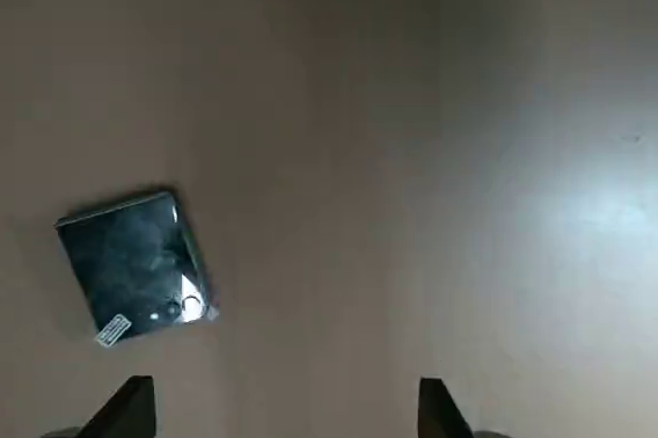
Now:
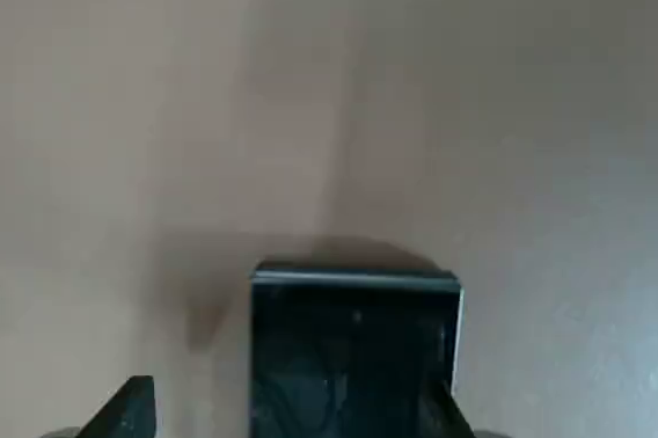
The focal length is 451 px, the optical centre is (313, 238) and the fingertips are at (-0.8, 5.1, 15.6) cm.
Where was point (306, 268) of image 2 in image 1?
[87, 211]
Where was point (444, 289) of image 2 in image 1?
[161, 197]
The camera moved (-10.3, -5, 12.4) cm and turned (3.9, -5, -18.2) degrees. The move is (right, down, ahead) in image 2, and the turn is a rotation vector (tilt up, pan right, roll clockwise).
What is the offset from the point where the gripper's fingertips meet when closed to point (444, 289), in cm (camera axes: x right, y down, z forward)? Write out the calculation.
Same point in image 1: (161, 197)
Lens distortion: small
Without the rotation = (161, 197) rotated by (-3.9, 5, 18.2) degrees = (219, 190)
Disparity in x = 219 - 444 = -225 px
Pixels from centre = 219 - 313 = -94 px
Depth = (focal length * move right - pixels from centre * move ahead) / disparity = (451 * (-10.3) - (-94) * 12.4) / (-225) = (-4645.3 - (-1165.6)) / (-225) = -3479.7 / (-225) = 15.5 cm
Right of the camera = (x - centre x) * depth / focal length = (444 - 313) * 15.5 / 451 = 4.5 cm
Down from the camera = (y - centre y) * depth / focal length = (289 - 238) * 15.5 / 451 = 1.8 cm
From the fingertips = (right, down, depth) - fingertips = (4.5, 1.8, 15.5) - (-0.8, 5.1, 15.6) = (5.3, -3.3, -0.1) cm
Between the fingers? no
